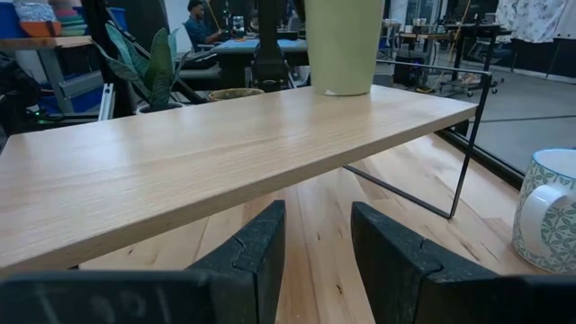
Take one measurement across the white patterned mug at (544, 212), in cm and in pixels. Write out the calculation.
True size ~ 12.5 cm
Edge pixels: (544, 150), (544, 268)
Apparent size = 268 - 150 = 118 px
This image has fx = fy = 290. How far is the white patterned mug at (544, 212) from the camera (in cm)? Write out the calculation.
Distance = focal length * true size / apparent size = 290 * 12.5 / 118 = 30.7 cm
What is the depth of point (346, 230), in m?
0.358
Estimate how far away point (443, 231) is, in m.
0.355
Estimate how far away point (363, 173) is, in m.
0.487
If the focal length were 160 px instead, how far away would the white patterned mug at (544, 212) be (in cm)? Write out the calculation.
Distance = focal length * true size / apparent size = 160 * 12.5 / 118 = 16.9 cm
